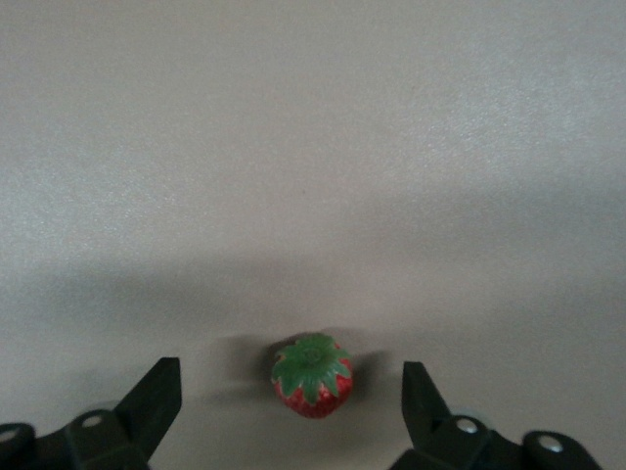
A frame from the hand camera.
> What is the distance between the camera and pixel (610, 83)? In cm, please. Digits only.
15.5
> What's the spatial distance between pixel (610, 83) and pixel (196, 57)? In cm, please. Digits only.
17.2
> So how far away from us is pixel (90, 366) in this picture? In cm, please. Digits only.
16.9
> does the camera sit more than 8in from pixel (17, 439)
no
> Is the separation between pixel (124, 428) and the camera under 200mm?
yes
